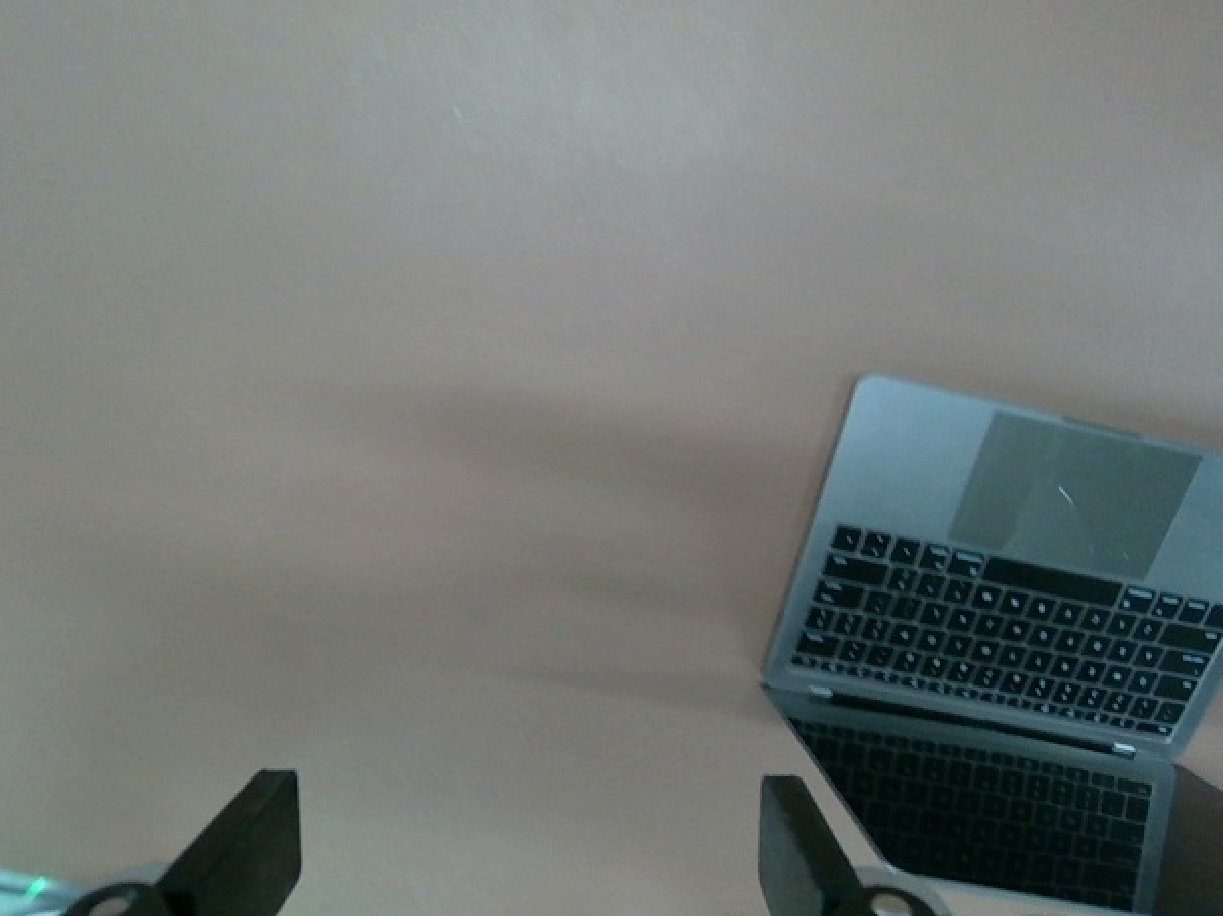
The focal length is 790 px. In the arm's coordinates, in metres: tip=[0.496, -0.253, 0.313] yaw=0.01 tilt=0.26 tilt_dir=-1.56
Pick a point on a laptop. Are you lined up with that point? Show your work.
Laptop: pixel (991, 666)
Where the gripper would land: (562, 418)
Error right in the picture ≈ 0.276 m
Error up in the picture ≈ -0.171 m
Picture right, in the arm's axes = (cos(yaw), sin(yaw)) = (cos(0.01), sin(0.01)) = (1.000, 0.010)
Picture up, in the arm's axes = (-sin(yaw), cos(yaw)) = (-0.010, 1.000)
Move = error right * picture right + error up * picture up = 0.276 * (1.000, 0.010) + (-0.171) * (-0.010, 1.000) = (0.278, -0.168) m
New position = tip + move = (0.496, -0.253) + (0.278, -0.168) = (0.774, -0.421) m
Distance to move = sqrt(0.278^2 + (-0.168)^2) = 0.325 m
Lined up (within 0.02 m)? 0.325 >= 0.02, so no
